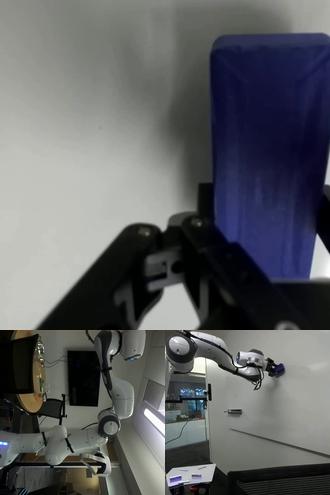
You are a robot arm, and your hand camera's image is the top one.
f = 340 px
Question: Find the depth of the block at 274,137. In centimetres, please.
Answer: About 13.6 centimetres.

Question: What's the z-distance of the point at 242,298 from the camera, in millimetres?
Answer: 78 millimetres or so.

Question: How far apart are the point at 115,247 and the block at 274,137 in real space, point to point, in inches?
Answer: It comes to 3.0 inches.

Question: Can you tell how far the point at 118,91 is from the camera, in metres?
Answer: About 0.188 metres.

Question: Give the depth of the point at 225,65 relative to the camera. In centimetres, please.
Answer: Maybe 12.7 centimetres.

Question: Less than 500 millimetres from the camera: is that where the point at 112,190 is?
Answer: Yes.

